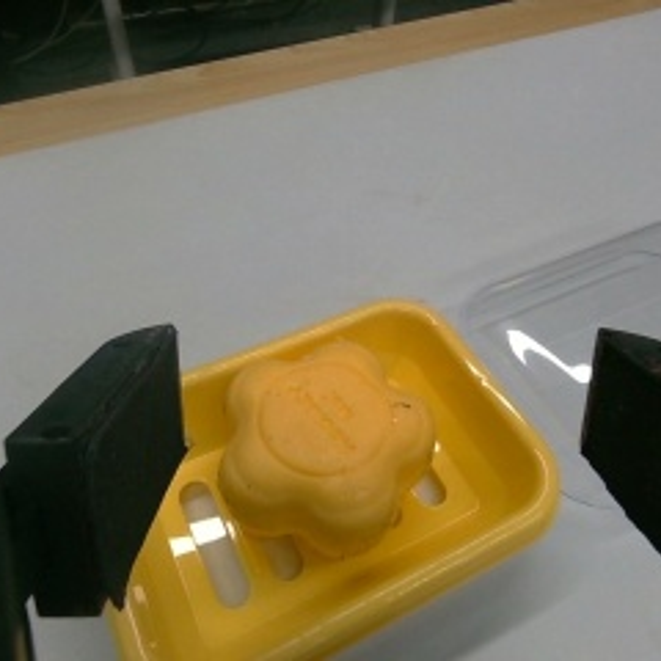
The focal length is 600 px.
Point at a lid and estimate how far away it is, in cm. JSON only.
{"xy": [659, 285], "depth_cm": 27.3}
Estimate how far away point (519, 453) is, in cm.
18.1
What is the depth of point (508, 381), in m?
0.236
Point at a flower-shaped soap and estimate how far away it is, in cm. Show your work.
Location: (331, 447)
Opposite edges: (314, 548), (341, 343)
Span in the image = sqrt((341 - 314)^2 + (548 - 343)^2) = 207 px
True span: about 6.1 cm
Distance = focal length * true span / span in the image = 600 * 6.1 / 207 = 17.7 cm
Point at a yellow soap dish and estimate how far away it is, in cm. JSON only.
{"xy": [232, 596], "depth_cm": 17.7}
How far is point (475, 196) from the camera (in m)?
0.309
